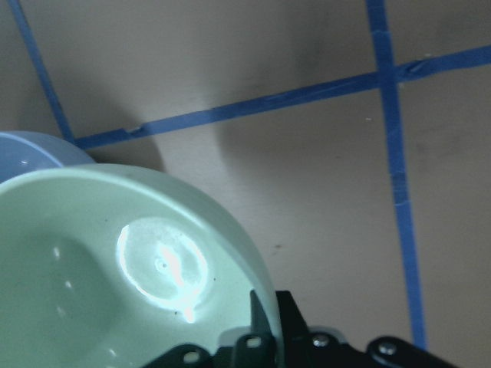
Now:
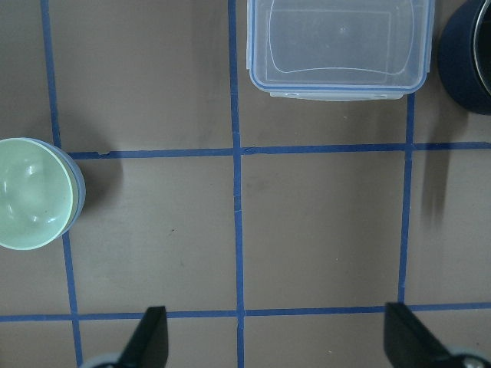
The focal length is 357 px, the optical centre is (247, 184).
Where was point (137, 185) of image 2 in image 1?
[200, 177]
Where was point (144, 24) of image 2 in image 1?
out of view
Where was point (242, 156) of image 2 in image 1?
[402, 84]
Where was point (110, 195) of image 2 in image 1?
hidden
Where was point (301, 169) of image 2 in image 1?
out of view
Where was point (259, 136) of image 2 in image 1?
[442, 29]
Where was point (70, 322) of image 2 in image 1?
out of view
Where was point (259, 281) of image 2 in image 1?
[456, 328]
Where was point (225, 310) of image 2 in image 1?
out of view
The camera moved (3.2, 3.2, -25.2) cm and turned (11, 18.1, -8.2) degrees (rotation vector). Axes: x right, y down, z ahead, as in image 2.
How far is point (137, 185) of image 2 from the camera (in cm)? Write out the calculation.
In image 1: (200, 177)
Lens distortion: small
Corrected for the turn = (200, 177) rotated by (-11, -18.1, 8.2) degrees = (71, 233)
Parallax in x = 71 - 137 = -66 px
Pixels from centre = 71 - 247 = -176 px
Depth = (focal length * move right - pixels from centre * move ahead) / parallax = (357 * 3.2 - (-176) * (-25.2)) / (-66) = (1142.4 - 4435.2) / (-66) = -3292.8 / (-66) = 49.9 cm
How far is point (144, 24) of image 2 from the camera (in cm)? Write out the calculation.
In image 1: out of view, so can't triangulate
Depth ≈ 46.4 cm
